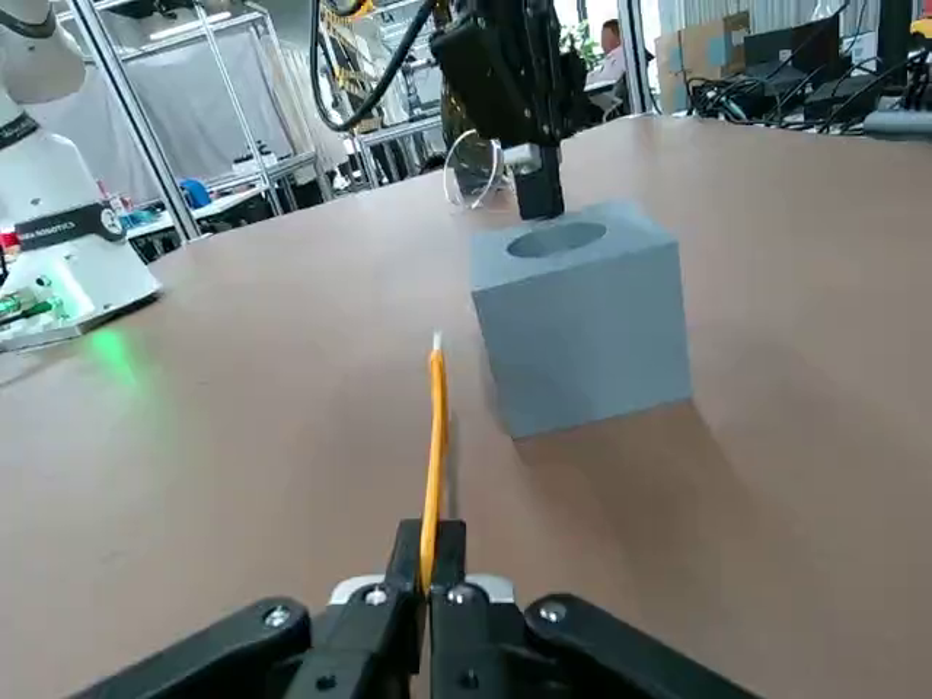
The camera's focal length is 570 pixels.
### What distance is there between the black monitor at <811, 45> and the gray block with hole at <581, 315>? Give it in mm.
1076

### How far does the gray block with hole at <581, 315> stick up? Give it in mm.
83

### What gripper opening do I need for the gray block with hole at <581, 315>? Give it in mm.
87

